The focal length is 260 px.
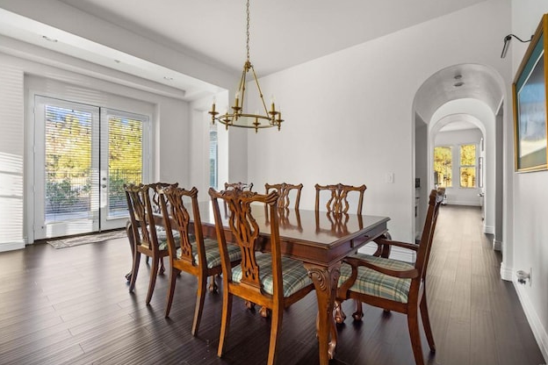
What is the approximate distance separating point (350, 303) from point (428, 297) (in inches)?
30.2

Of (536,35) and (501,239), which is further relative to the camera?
(501,239)

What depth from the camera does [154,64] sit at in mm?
3873

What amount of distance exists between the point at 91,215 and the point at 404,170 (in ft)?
17.7

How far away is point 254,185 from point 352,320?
344 cm

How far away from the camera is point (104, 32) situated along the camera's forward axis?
3.33 meters

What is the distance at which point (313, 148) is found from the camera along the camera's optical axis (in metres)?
4.38

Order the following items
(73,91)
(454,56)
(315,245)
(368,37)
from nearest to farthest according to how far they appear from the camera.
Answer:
(315,245), (454,56), (368,37), (73,91)

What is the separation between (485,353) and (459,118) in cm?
598

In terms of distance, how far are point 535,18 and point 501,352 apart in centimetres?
233

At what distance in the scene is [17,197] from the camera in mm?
4005

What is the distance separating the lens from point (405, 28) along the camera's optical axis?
3.44m

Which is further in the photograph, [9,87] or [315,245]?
[9,87]

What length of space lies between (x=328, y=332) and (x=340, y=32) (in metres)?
3.57

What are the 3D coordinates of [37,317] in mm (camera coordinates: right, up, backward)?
(-1900, -1083, -2145)

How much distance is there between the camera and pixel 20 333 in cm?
192

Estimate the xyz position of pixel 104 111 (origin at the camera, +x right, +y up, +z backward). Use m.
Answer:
(-3.26, 1.37, -5.12)

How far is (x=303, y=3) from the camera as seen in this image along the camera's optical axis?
2.96 meters

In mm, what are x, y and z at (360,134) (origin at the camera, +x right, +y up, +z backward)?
(1267, 700, -3848)

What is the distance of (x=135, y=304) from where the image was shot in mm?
2369

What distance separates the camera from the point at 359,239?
1792 mm

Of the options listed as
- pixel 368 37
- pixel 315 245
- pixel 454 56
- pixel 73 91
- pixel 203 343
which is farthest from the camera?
pixel 73 91

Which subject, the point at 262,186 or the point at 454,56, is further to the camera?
the point at 262,186
